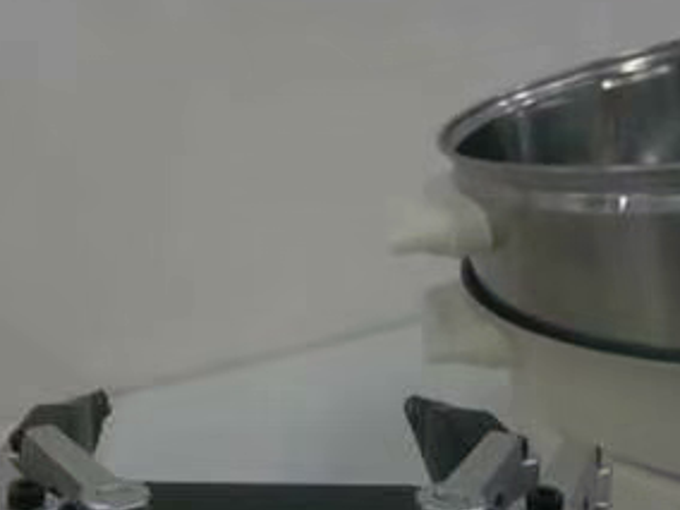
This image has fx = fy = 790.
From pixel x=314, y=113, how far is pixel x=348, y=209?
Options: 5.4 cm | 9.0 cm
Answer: 9.0 cm
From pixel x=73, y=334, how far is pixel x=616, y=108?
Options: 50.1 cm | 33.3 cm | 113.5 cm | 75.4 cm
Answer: 50.1 cm
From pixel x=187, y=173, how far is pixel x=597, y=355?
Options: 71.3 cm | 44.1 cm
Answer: 44.1 cm
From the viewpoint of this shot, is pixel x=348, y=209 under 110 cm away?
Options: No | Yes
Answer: Yes
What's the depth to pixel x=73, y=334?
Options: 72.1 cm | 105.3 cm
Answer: 72.1 cm
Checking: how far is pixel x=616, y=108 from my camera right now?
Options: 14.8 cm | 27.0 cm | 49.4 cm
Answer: 49.4 cm
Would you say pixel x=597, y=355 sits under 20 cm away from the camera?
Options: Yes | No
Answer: No
